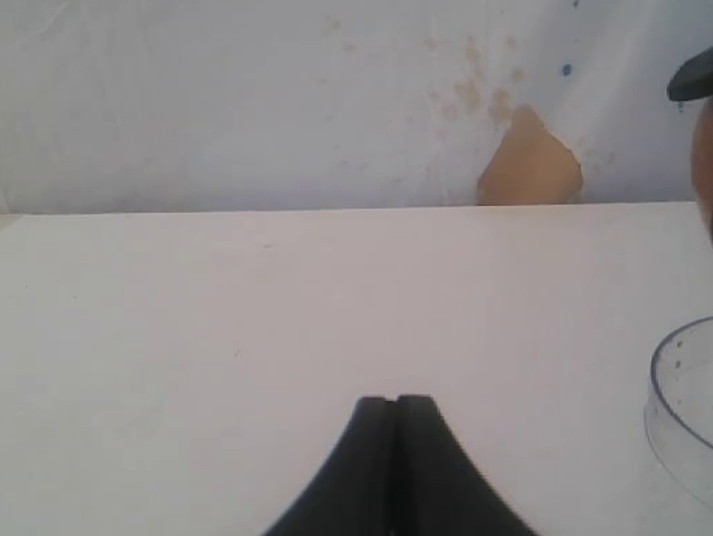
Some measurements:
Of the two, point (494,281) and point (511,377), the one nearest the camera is point (511,377).
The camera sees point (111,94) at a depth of 61.0cm.
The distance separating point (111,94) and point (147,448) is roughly 37.7cm.
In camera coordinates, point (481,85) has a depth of 57.2cm.
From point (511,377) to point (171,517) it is 19.2cm.
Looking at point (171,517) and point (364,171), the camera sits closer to point (171,517).
